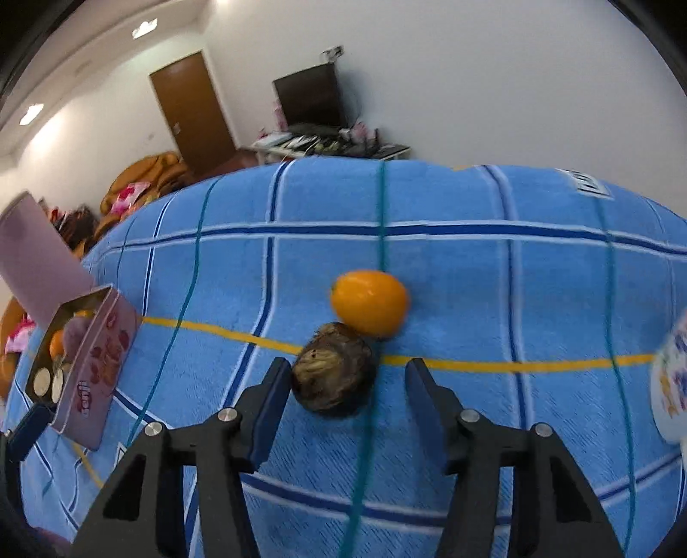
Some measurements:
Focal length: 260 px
sensor-to-orange @ (369,301) distance:
12.7 centimetres.
the point at (126,362) vs the brown fruit @ (333,370) nearer camera:
The brown fruit @ (333,370).
nearer of the point at (393,284) and the point at (286,131):
The point at (393,284).
closer to viewer the point at (138,284) vs the point at (287,311):
The point at (287,311).
